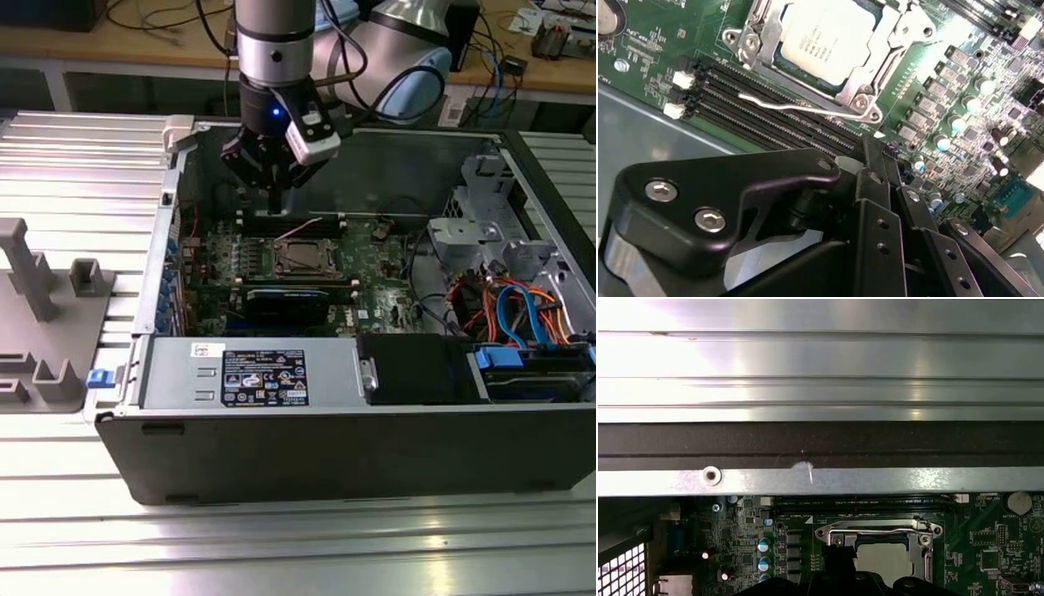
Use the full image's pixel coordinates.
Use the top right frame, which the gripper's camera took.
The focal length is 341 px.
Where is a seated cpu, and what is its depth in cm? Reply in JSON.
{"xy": [826, 32], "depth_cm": 17.9}
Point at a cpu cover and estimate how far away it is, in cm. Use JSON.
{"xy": [896, 36], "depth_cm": 18.2}
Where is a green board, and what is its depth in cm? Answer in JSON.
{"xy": [651, 49], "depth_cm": 19.5}
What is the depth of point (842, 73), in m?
0.190
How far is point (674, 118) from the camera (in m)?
0.196
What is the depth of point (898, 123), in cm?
21.2
